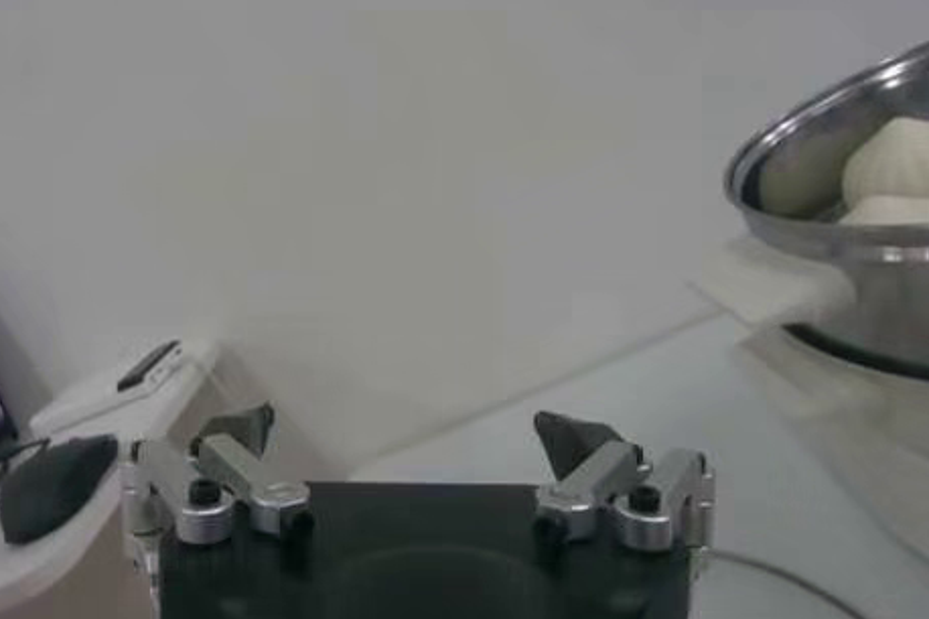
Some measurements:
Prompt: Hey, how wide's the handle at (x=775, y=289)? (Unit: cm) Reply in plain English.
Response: A grasp on the handle at (x=775, y=289) requires a jaw opening of about 7 centimeters.

